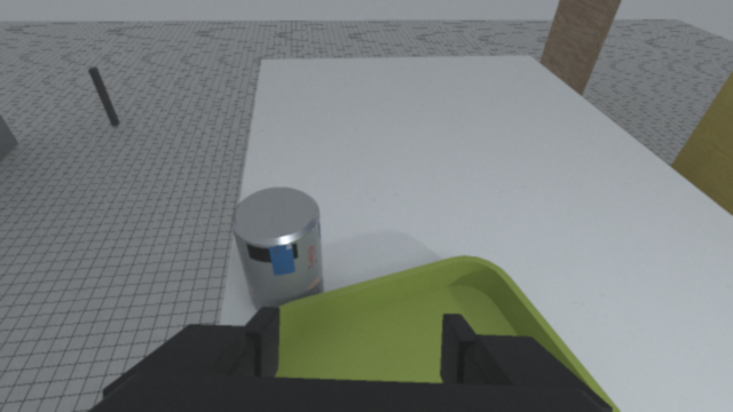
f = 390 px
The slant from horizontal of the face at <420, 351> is 0 degrees.
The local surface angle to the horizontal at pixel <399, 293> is 90 degrees.
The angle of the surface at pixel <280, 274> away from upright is 0 degrees.
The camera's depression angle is 40 degrees.
